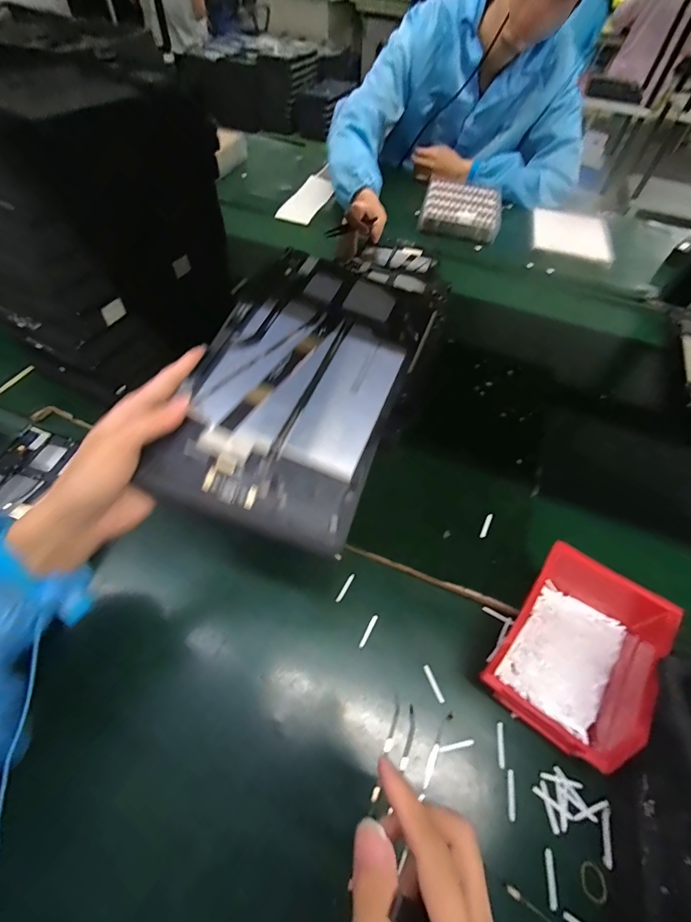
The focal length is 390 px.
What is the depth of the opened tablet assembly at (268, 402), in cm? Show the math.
Opposite edges: (339, 265), (234, 523)
Real size ≈ 21.7 cm
Apparent size = √((339 − 234)² + (523 − 265)²) = 279 px
Distance = focal length × real size / apparent size = 390 × 21.7 / 279 = 30.3 cm
